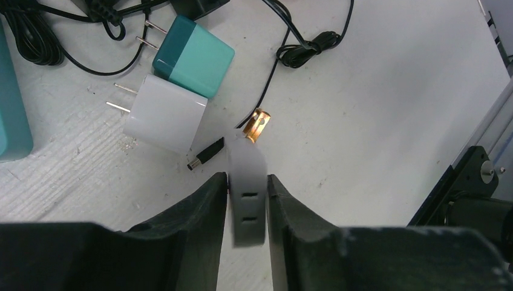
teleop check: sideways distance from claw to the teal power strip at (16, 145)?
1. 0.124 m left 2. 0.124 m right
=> 1. 0.124 m left
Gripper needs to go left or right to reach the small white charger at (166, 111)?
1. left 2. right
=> 1. left
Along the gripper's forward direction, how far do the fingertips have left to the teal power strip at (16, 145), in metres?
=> 0.007 m
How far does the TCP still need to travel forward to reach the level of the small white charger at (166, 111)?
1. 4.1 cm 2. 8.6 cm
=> 1. 4.1 cm
